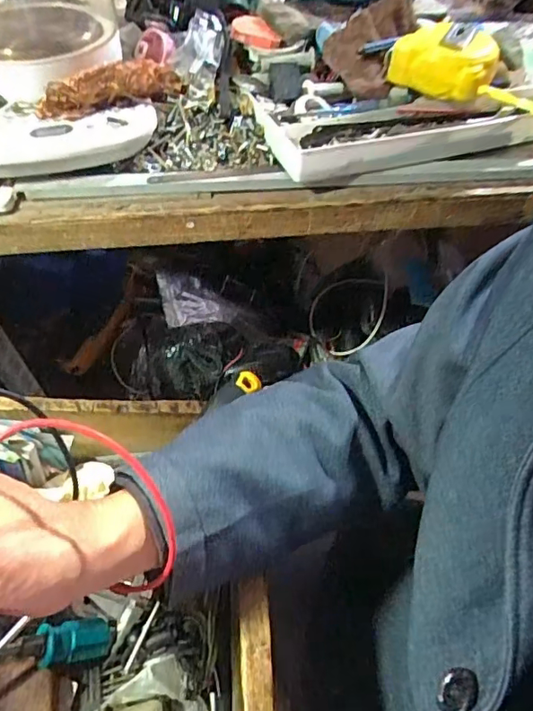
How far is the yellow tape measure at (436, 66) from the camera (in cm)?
45.3
